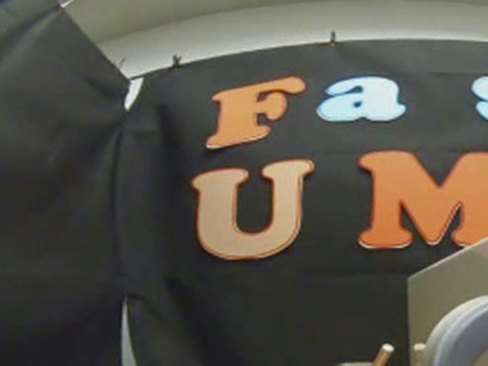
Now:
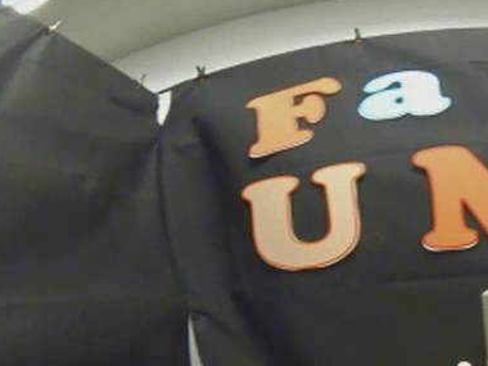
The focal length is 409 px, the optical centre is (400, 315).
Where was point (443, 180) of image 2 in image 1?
[385, 182]
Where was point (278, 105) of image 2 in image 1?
[241, 100]
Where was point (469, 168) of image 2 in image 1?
[411, 173]
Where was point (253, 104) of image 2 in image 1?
[218, 97]
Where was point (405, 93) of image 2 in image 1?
[364, 97]
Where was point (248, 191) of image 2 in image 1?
[198, 181]
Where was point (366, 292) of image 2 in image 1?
[298, 284]
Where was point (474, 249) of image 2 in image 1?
[406, 249]
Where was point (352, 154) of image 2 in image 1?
[303, 152]
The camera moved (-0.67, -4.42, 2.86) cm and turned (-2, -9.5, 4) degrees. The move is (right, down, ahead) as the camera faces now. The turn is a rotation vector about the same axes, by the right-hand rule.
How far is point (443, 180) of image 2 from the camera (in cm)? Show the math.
Same point in image 1: (385, 182)
Lens distortion: too large to triangulate
Depth by eye ≈ 89.5 cm
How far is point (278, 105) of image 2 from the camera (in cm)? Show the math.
Same point in image 1: (241, 100)
Lens distortion: too large to triangulate
Depth by eye ≈ 96.8 cm
